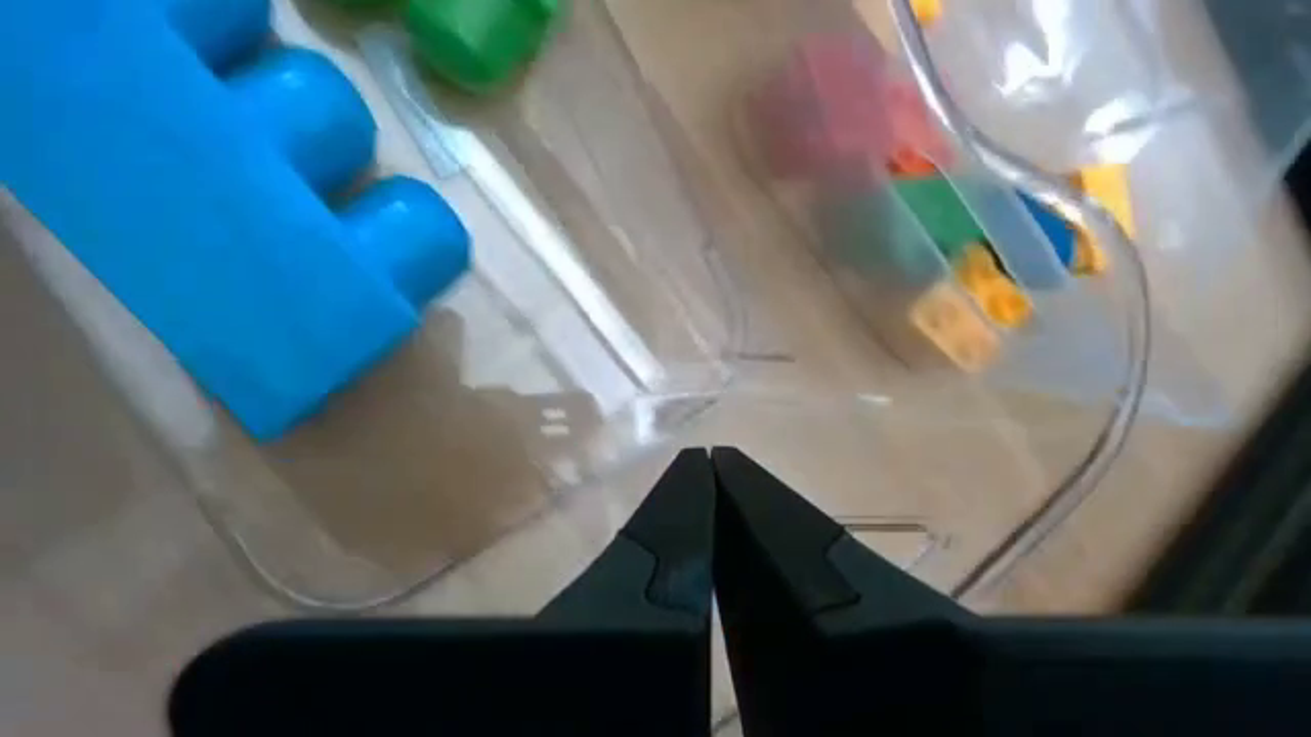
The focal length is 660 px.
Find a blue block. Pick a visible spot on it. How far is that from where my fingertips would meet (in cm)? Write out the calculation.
Where the fingertips would meet: pixel (721, 482), depth: about 10.9 cm
Blue block: pixel (148, 166), depth: about 11.9 cm
Ahead = object depth - fingertip depth = 11.9 - 10.9 = 1.0 cm
Right of the fingertips: about -10.3 cm
Down from the fingertips: about -5.5 cm
Straight-line distance = sqrt(ahead^2 + right^2 + down^2) = sqrt(1.0^2 + (-10.3)^2 + (-5.5)^2) = 11.7 cm
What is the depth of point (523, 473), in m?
0.179
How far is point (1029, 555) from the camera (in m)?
0.243
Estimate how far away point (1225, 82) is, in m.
0.279
